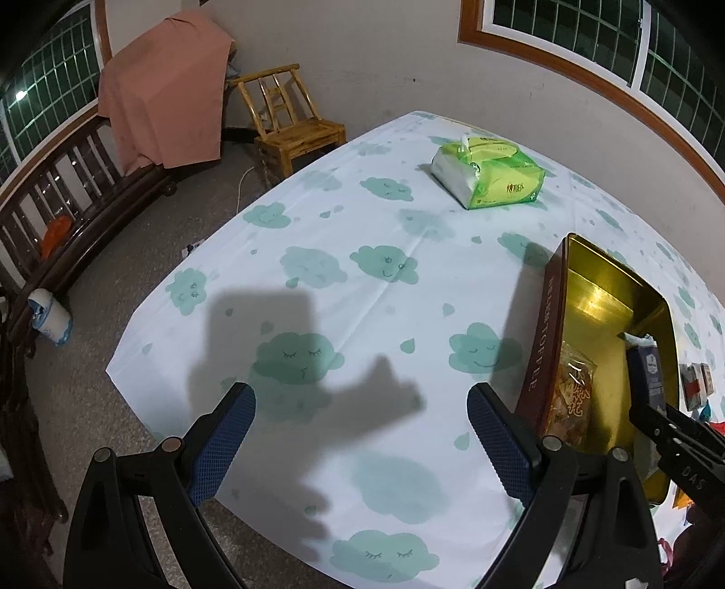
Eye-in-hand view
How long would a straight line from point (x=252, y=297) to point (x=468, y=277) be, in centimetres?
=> Approx. 20.0 cm
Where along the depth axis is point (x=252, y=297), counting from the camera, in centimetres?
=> Approx. 23.7 cm
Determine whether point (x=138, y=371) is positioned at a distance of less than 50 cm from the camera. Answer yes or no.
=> Yes
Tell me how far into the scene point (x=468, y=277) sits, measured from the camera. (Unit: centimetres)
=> Approx. 24.8 cm
